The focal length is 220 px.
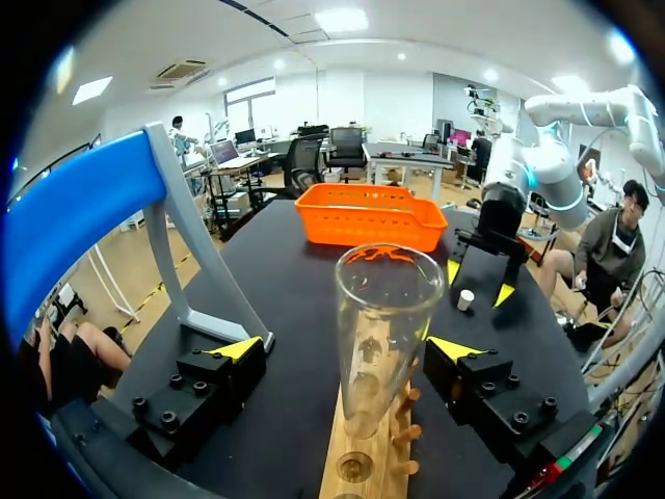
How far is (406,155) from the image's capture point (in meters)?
1.58

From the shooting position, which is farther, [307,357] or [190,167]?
[190,167]

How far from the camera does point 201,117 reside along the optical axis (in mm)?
3853

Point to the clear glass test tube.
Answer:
(380, 313)

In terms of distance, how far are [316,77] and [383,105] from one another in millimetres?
1701

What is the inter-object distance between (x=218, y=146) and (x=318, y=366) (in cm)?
214.8

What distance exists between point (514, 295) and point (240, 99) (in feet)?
21.44

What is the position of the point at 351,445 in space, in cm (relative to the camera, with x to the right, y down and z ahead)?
(0.8, 16.7, 14.6)

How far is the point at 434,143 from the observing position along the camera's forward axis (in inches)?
152.75

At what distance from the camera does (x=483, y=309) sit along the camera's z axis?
292 millimetres

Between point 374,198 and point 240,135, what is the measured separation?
583.3cm

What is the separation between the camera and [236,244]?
458 mm

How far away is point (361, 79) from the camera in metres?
3.67

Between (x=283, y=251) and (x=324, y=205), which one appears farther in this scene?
(x=324, y=205)

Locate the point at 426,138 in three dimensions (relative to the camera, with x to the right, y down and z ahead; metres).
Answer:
(1.713, -2.487, 3.812)

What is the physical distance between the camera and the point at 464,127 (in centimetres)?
391.8

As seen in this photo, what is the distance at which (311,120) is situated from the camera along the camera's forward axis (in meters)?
4.34
